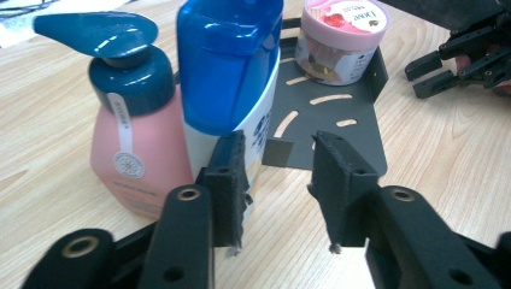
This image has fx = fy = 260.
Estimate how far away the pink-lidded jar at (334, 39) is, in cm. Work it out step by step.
True span ≈ 8.6 cm
Edge pixels: (299, 34), (377, 47)
Span in the image = √((377 - 299)² + (47 - 34)²) = 79 px
Depth = focal length × true span / span in the image = 260 × 8.6 / 79 = 28.3 cm
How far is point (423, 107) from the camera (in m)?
0.313
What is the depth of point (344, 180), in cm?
7.7
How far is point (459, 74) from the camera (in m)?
0.286
